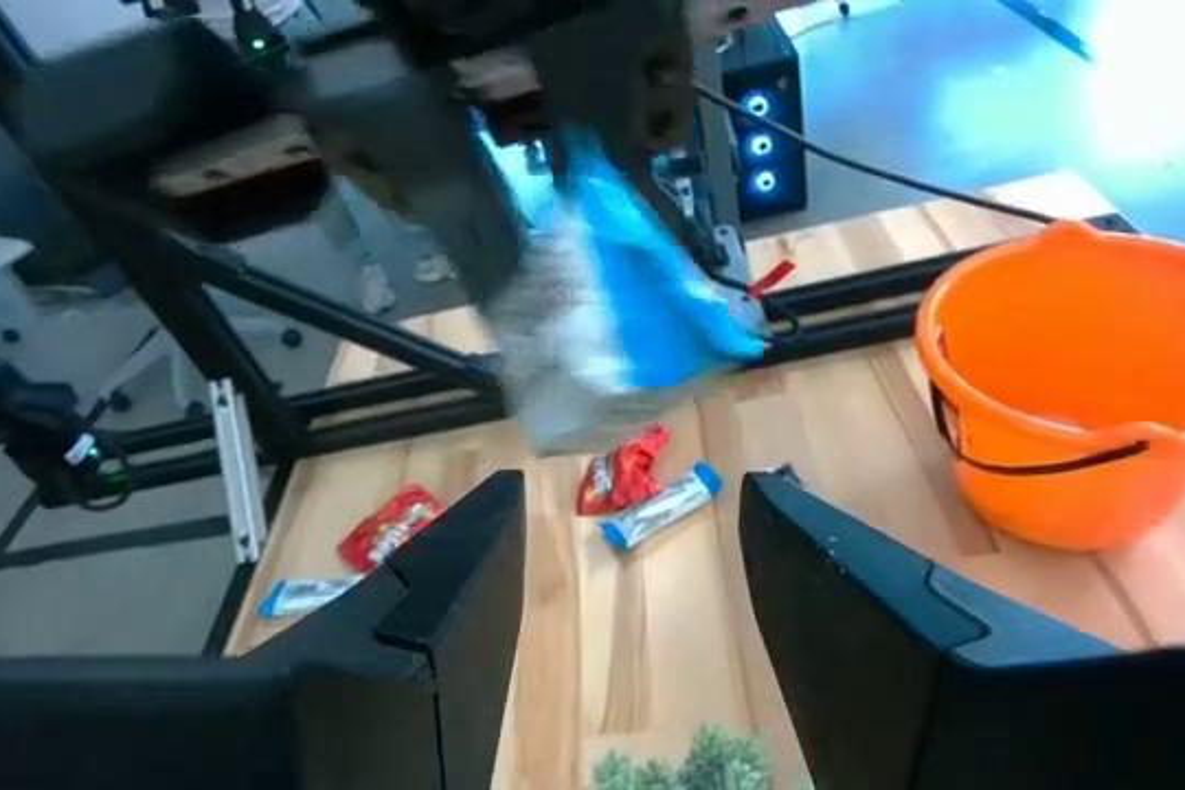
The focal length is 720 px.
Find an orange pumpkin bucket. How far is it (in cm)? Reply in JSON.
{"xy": [1082, 385], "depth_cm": 45.2}
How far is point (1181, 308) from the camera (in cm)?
38.9
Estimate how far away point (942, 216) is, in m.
0.678
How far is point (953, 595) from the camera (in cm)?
6.7
